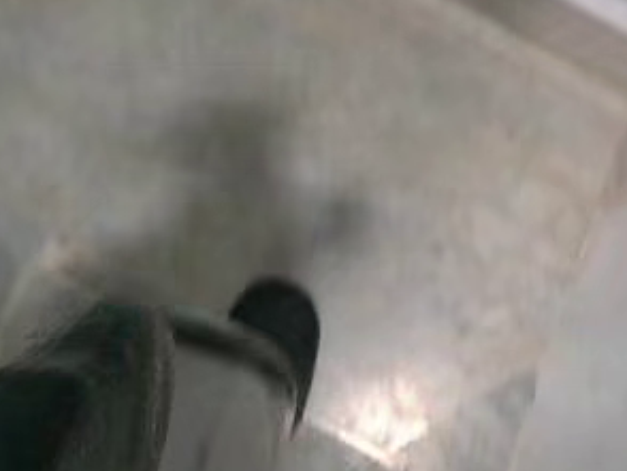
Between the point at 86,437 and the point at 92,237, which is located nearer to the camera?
the point at 86,437

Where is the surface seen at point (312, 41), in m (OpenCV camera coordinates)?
(-0.001, -0.139, 0.635)

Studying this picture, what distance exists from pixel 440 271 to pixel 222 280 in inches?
6.18

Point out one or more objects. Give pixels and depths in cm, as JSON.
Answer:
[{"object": "marble floor", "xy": [402, 201], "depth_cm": 62.7}]

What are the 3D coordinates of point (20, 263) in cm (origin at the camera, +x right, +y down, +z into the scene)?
(-20.6, 2.1, 62.4)

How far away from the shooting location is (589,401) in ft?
2.02

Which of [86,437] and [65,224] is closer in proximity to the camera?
[86,437]

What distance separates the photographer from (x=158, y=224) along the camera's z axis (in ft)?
2.06

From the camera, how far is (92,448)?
0.248 feet

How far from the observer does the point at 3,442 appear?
0.225ft

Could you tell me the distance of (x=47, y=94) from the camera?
634 mm

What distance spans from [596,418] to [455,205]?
0.619ft

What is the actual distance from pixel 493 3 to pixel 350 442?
327 millimetres

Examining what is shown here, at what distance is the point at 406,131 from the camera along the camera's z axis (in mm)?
630

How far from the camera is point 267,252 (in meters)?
0.62

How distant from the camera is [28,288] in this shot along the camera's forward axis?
0.62m

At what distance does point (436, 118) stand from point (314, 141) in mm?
90
